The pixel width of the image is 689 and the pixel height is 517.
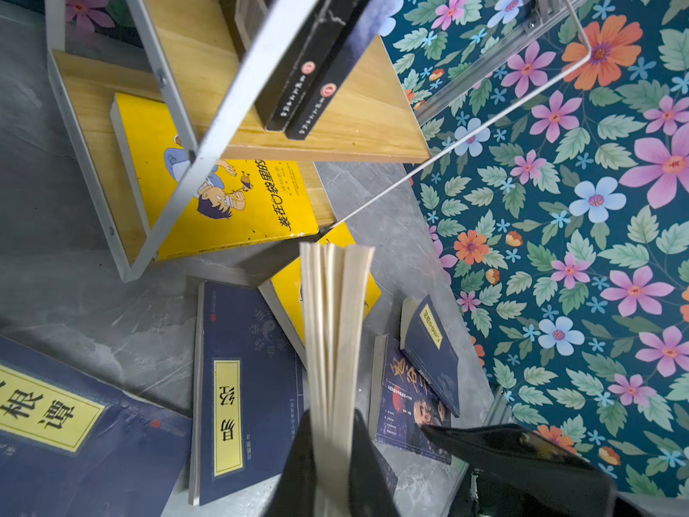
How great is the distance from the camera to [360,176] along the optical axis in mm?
634

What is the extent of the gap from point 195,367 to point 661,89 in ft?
2.863

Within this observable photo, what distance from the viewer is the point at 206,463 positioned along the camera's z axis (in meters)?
0.241

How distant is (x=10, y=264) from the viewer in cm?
21.4

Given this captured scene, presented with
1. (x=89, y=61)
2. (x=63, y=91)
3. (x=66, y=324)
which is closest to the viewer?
(x=66, y=324)

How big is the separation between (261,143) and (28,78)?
290 millimetres

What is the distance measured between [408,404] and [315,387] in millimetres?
462

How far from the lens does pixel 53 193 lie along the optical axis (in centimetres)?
24.7

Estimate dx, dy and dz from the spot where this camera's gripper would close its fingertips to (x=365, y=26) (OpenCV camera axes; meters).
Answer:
(0.012, -0.140, 0.025)

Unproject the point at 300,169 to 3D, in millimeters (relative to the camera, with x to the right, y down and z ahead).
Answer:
(-67, -124, 430)

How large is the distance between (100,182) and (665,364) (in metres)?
0.969

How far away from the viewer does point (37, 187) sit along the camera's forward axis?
0.241 meters

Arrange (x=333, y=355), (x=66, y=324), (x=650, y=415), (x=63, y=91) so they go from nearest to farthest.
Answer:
1. (x=333, y=355)
2. (x=66, y=324)
3. (x=63, y=91)
4. (x=650, y=415)

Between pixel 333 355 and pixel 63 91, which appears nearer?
pixel 333 355

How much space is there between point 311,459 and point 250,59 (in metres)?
0.112

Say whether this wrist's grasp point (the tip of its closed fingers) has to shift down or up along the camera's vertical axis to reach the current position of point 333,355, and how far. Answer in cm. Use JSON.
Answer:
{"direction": "up", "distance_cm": 3.0}

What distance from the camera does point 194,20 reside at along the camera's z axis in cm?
14.9

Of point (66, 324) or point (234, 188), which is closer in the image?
point (66, 324)

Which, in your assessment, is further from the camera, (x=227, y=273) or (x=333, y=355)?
(x=227, y=273)

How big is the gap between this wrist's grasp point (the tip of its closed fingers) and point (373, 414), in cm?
37.1

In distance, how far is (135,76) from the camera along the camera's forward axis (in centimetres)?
29.7

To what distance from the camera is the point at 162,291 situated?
0.284 metres

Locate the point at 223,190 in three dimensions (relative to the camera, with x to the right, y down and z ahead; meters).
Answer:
(-0.133, -0.070, 0.314)

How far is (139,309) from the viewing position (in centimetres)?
26.5

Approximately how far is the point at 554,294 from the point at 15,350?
891mm

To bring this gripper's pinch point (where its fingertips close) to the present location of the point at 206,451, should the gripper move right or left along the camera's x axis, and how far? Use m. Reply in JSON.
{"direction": "left", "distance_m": 0.116}

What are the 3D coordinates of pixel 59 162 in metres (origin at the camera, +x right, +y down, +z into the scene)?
(-0.263, -0.083, 0.257)
